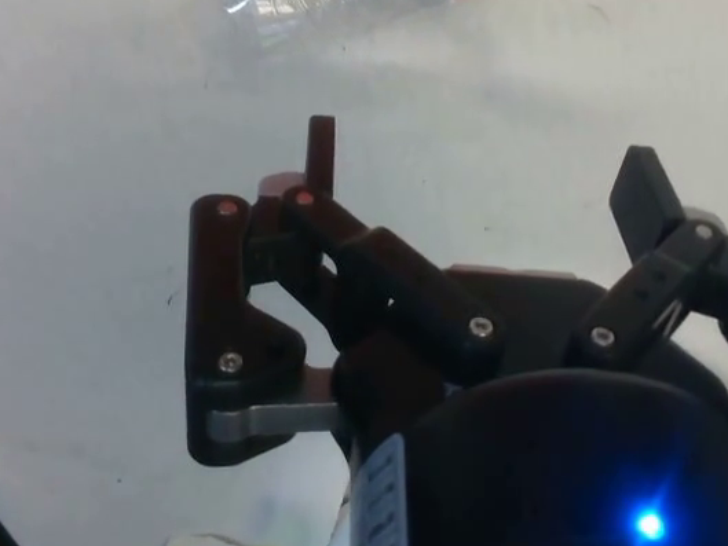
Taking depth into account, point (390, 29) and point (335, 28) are 3.1 cm apart.
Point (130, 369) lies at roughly 63.0 cm from the camera.
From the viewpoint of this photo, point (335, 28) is 47.5 cm away.
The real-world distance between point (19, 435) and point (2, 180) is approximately 23.6 cm.
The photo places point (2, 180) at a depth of 52.7 cm.
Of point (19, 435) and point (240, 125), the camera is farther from point (19, 435).
